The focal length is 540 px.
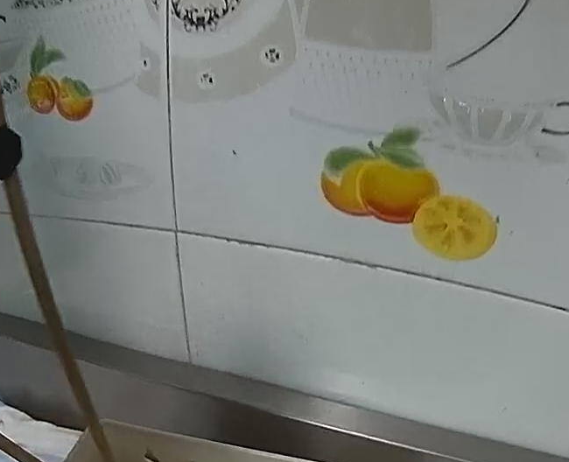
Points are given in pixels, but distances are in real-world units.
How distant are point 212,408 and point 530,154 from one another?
0.273m

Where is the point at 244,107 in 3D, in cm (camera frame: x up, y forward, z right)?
(7.2, 30.5, -2.4)

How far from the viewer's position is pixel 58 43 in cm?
33.5

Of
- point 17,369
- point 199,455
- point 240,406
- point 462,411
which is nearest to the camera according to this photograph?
point 199,455

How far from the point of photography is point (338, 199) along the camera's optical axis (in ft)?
1.002

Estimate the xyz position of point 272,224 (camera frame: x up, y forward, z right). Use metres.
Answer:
(0.004, 0.328, -0.007)

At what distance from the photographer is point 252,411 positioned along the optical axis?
0.362 meters

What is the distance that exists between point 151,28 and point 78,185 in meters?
0.130

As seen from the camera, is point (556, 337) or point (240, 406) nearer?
point (556, 337)

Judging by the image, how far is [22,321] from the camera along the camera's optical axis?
1.520 ft

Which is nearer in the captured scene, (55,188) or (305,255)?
(305,255)

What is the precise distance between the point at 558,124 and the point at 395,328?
157mm

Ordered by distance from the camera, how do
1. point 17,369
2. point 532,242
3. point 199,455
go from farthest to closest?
point 17,369 > point 199,455 > point 532,242

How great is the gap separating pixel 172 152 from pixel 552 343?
0.848ft

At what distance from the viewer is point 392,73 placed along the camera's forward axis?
26.7 cm

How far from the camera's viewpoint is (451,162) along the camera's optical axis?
27.2 cm

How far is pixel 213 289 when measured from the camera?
1.200ft

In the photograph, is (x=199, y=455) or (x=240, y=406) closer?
(x=199, y=455)

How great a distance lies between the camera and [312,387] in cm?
36.5

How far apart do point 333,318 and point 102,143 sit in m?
0.195

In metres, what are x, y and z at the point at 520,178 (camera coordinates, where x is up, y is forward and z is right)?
(0.032, 0.260, 0.119)

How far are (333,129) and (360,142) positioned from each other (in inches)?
0.63

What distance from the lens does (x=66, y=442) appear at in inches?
16.98
